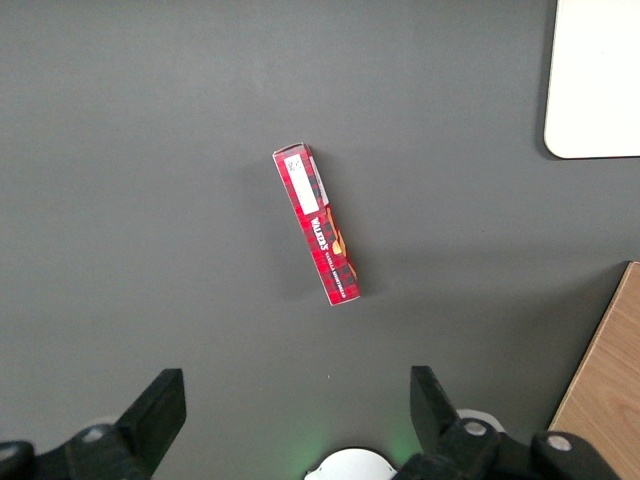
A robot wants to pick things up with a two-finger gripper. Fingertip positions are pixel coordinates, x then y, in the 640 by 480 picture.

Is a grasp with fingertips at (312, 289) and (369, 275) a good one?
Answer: No

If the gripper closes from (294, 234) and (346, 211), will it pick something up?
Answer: Yes

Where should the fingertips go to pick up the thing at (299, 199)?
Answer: [[299, 231], [341, 216]]

